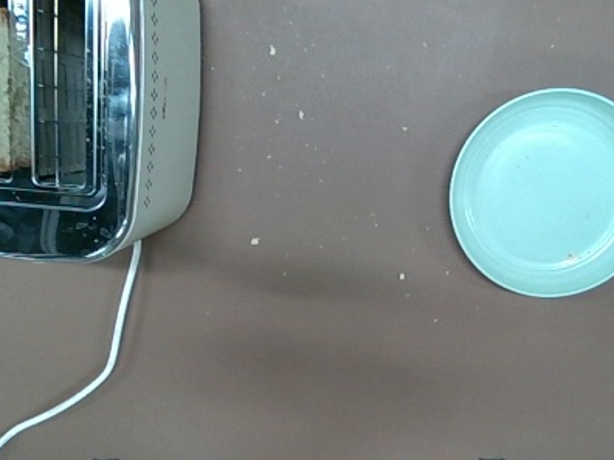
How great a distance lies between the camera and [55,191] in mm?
426

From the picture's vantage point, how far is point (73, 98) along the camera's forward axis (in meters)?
0.476

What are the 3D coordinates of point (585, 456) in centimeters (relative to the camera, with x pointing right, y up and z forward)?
(29.7, -24.2, 61.6)

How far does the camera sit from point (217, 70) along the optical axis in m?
0.583

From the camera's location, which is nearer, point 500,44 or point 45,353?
point 500,44

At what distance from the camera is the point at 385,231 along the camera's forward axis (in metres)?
0.596

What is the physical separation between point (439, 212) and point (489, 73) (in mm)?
140

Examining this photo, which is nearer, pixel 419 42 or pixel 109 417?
pixel 419 42

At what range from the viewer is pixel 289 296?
615 mm

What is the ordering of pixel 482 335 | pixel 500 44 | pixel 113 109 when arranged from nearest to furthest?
pixel 113 109 < pixel 500 44 < pixel 482 335

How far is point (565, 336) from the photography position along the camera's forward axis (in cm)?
59.8

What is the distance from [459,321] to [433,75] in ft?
0.806

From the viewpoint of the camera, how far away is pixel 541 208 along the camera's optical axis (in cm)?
57.1

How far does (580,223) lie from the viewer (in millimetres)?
570

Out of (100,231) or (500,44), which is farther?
(500,44)

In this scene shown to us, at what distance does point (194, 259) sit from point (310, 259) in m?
0.118

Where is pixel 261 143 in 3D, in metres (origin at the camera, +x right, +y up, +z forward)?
(-0.044, 0.084, 0.592)

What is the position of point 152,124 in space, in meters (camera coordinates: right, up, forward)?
(-0.111, 0.076, 0.444)

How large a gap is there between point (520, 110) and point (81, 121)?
384 mm

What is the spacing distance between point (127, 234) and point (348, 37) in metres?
0.279

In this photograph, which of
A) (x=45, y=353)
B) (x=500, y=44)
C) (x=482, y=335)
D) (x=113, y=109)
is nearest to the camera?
(x=113, y=109)

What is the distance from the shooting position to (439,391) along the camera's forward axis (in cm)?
61.8

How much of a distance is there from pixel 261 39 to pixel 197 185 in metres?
0.153
